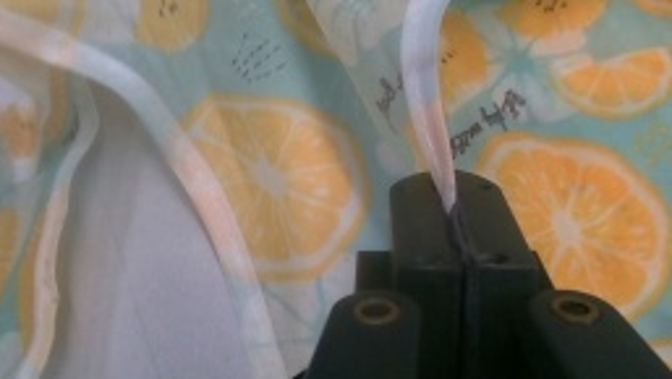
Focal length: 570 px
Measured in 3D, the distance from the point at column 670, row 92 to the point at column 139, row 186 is 14.6cm.
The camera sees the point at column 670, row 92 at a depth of 14.4cm.
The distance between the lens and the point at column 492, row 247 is 8.1cm.
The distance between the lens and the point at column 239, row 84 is 16.7cm.
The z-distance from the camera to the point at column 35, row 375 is 14.5cm.
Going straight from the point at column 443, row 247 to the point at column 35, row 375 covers 11.4cm.
